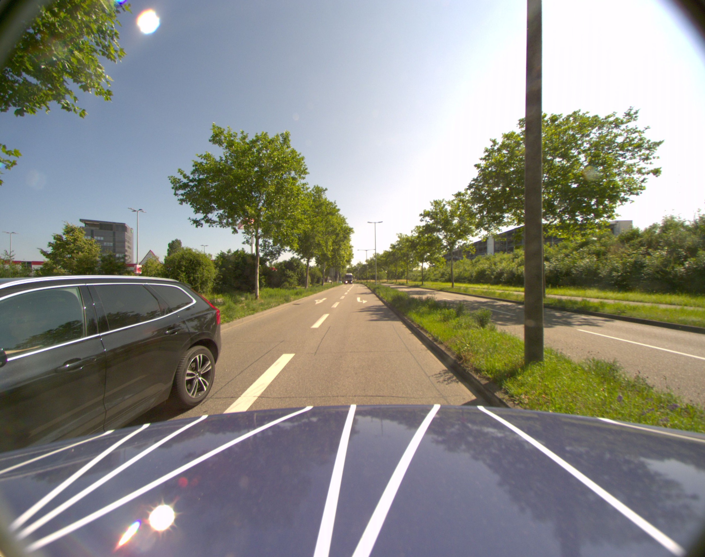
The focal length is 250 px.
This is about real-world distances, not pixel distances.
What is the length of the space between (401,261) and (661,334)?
58.1m

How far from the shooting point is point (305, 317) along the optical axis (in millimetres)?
11146

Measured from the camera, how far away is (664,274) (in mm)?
18119

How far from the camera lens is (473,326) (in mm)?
6317

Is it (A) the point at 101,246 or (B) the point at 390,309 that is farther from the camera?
(A) the point at 101,246

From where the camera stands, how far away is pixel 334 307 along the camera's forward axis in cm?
1469

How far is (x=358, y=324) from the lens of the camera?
30.3ft

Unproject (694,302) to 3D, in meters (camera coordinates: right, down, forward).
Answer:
(18.95, 1.19, 13.76)

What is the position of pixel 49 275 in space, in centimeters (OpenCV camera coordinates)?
(-1378, -27, 1119)

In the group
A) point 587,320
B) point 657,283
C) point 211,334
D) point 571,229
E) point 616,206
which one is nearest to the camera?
point 211,334

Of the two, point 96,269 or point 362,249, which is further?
point 362,249

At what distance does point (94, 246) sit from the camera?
19276 millimetres

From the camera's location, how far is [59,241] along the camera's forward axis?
18.5 meters

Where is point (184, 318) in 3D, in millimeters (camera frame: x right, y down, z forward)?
(-2189, 476, 3202)

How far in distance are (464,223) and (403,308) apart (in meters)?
22.8

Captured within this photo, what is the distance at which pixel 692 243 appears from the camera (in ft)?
60.5

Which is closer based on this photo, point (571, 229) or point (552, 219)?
point (552, 219)

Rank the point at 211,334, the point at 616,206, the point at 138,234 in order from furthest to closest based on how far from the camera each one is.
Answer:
the point at 138,234
the point at 616,206
the point at 211,334

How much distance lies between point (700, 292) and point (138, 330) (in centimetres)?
2751

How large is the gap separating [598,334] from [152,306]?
10759 mm

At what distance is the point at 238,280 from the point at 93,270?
14923 mm

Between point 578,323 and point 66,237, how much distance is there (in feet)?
100

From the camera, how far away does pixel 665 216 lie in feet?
76.9
